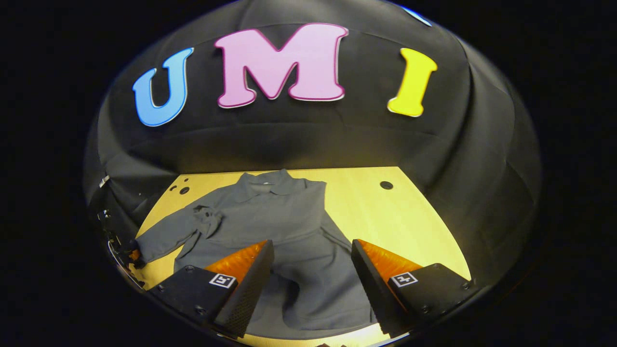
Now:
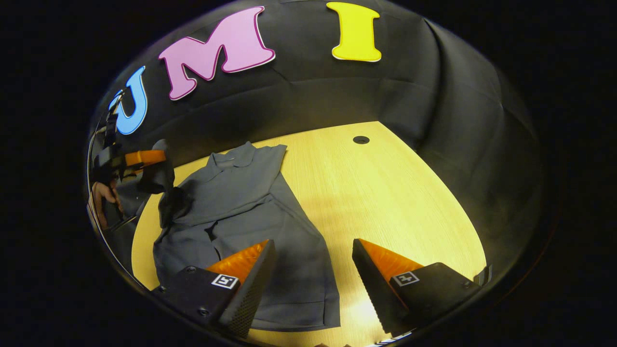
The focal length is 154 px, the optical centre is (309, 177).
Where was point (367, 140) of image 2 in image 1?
[391, 185]
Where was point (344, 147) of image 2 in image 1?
[374, 190]
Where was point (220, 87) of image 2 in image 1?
[278, 110]
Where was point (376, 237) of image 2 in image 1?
hidden
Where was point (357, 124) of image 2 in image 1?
[381, 167]
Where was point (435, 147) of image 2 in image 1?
[441, 194]
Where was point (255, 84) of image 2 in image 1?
[313, 118]
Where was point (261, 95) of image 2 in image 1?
[314, 129]
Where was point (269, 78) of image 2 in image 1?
[328, 116]
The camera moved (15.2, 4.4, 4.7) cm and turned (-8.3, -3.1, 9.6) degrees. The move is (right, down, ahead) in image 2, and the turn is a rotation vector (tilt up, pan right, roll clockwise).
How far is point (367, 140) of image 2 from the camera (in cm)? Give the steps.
In image 1: (391, 185)
Lens distortion: too large to triangulate
Depth by eye ≈ 46.6 cm
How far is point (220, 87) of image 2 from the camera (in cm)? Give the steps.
In image 1: (278, 110)
Lens distortion: too large to triangulate
Depth by eye ≈ 32.0 cm
